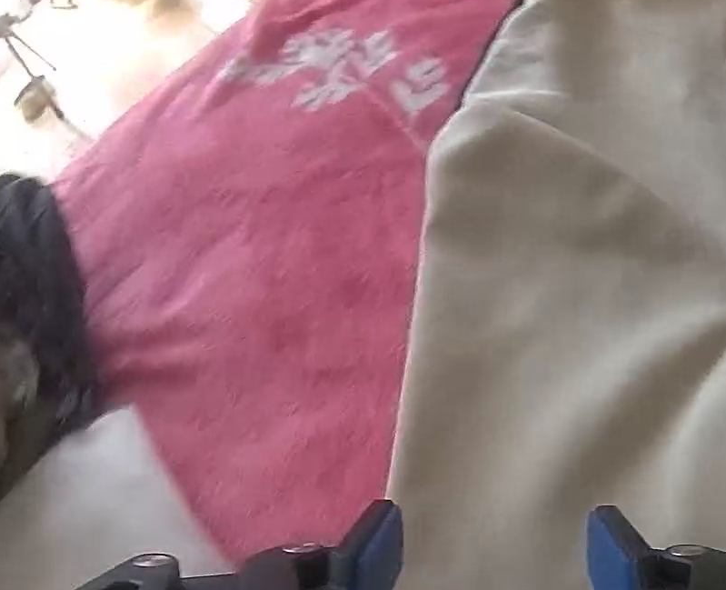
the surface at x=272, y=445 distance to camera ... 29.3 centimeters
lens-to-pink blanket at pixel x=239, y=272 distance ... 35.2 centimeters
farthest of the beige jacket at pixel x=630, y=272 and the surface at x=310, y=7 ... the surface at x=310, y=7
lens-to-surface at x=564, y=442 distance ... 23.4 centimeters
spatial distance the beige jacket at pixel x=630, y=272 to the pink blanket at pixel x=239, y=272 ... 19.4 centimeters
